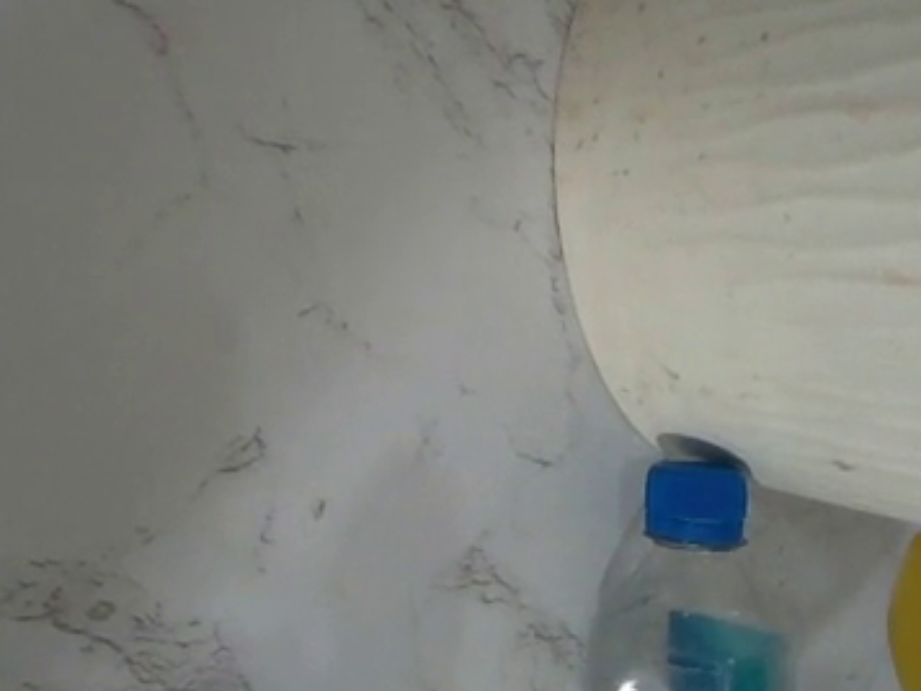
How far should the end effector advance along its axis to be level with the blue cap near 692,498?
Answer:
16 cm
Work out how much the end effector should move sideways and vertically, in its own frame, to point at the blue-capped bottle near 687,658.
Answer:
8 cm to the right, 17 cm down
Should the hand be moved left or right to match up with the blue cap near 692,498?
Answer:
right
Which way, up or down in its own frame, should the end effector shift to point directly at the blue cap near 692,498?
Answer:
down
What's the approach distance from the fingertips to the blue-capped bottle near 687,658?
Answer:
13 cm
